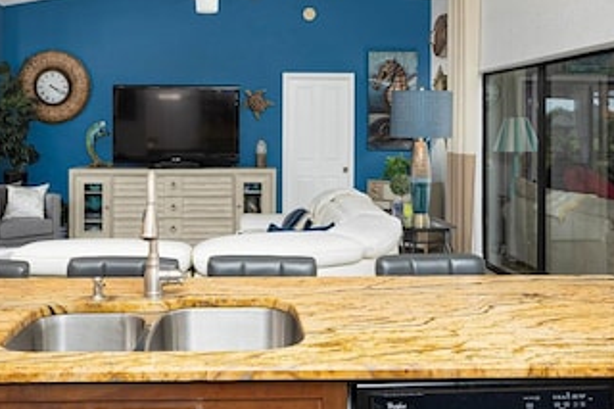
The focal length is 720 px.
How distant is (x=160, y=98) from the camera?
753 cm

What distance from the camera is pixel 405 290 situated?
2.23 metres

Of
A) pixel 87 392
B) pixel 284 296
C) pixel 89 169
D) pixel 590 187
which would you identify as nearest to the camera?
pixel 87 392

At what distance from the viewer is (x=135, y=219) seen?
24.3 ft

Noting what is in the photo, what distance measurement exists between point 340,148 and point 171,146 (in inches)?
72.7

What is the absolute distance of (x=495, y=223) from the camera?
21.4 feet

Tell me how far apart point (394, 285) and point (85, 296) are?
0.93 m

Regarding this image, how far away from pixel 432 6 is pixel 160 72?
10.1 ft

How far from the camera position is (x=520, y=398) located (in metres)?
1.54

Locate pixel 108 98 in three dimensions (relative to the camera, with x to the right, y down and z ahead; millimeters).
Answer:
(-2177, -1153, 7718)

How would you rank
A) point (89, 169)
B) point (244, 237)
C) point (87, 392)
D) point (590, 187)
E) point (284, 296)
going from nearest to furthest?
point (87, 392)
point (284, 296)
point (244, 237)
point (590, 187)
point (89, 169)

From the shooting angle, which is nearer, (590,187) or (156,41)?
(590,187)

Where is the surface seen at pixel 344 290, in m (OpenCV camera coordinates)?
(0.11, 0.25, 2.21)

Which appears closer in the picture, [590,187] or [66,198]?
[590,187]

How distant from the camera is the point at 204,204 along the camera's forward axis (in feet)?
24.6

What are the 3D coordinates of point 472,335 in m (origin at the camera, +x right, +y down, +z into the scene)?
(0.37, 0.29, 1.73)

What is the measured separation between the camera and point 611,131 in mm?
4584

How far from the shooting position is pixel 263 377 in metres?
1.46

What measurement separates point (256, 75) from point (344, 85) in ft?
3.21

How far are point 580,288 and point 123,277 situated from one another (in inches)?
57.7

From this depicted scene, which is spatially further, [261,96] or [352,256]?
[261,96]

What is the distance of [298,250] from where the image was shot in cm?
308

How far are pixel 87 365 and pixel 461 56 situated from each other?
18.4 feet
